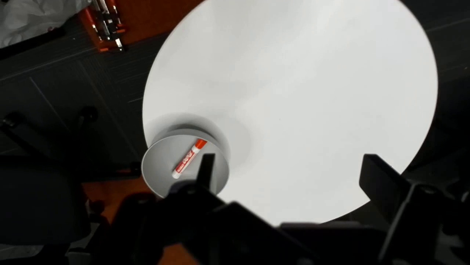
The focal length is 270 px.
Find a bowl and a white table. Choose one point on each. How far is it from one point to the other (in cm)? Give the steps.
Bowl: at (158, 166), depth ~ 55.4 cm
White table: at (293, 110), depth ~ 56.2 cm
Offset across the image ~ 30.3 cm
Depth offset = 56.2 - 55.4 = 0.8 cm
Straight-line distance = sqrt(offset across the image**2 + depth offset**2) = sqrt(30.3**2 + 0.8**2) = 30.3 cm
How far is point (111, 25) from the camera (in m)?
1.13
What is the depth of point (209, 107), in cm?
54.1
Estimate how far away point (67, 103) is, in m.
1.31
